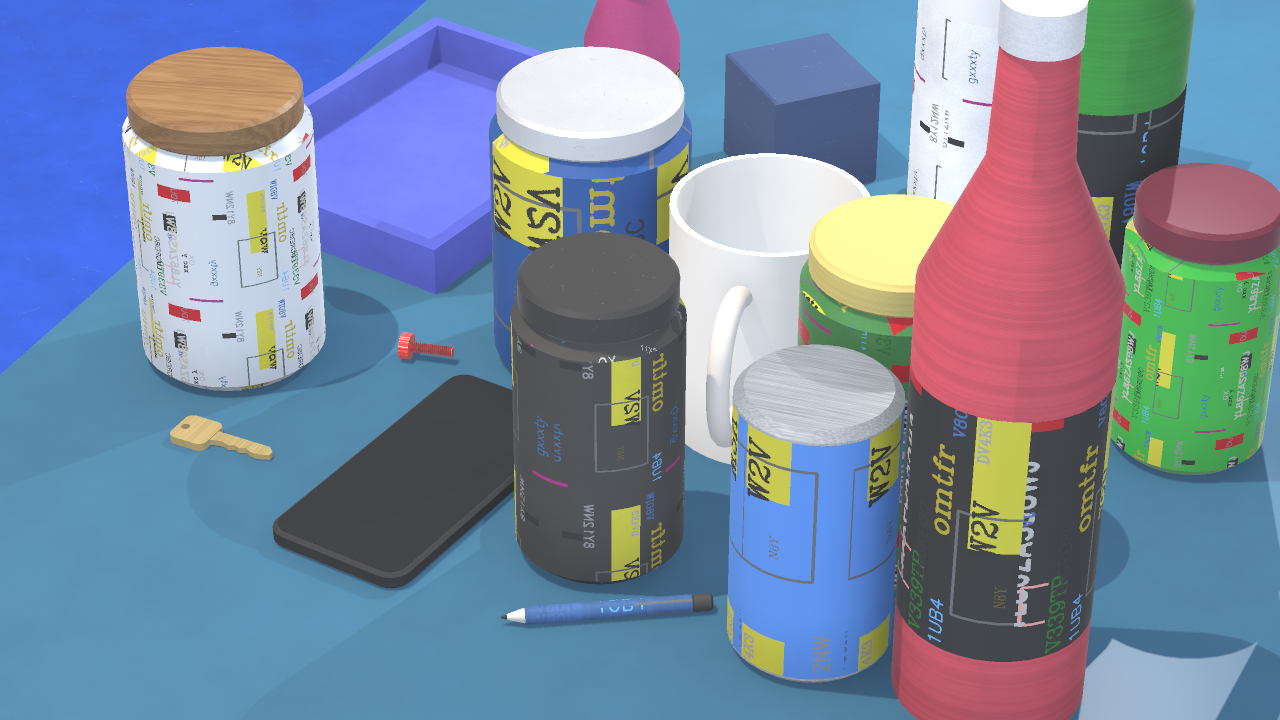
the key located at x=213, y=434 z-depth: 1.37 metres
farther item, the surface at x=157, y=275 vs the surface at x=1059, y=532: The surface at x=157, y=275
depth of the jar located at x=224, y=217: 1.34 metres
spatial distance the surface at x=1054, y=479 to the cube located at x=803, y=104: 0.42 metres
